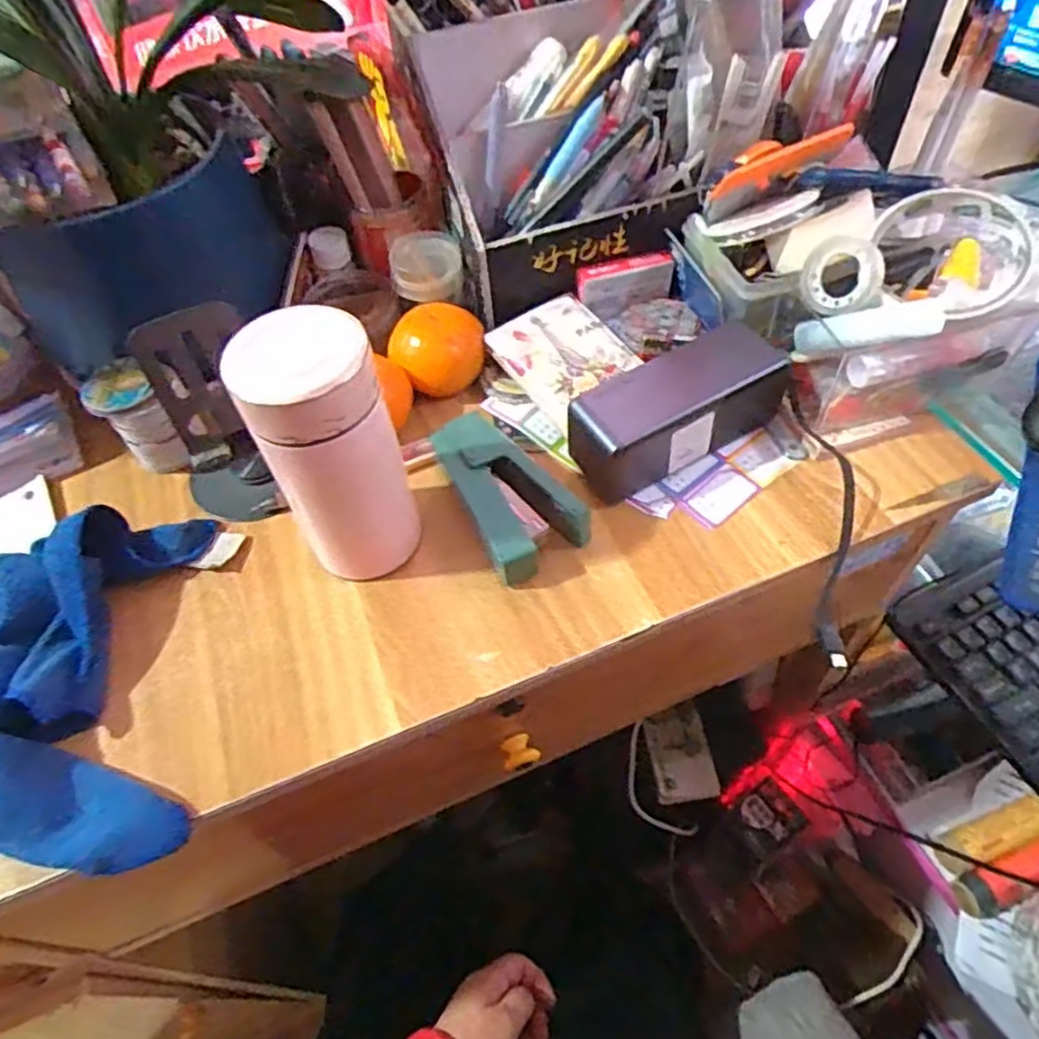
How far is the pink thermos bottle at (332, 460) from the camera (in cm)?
36.7
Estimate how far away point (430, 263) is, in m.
0.492
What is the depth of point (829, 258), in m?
0.408
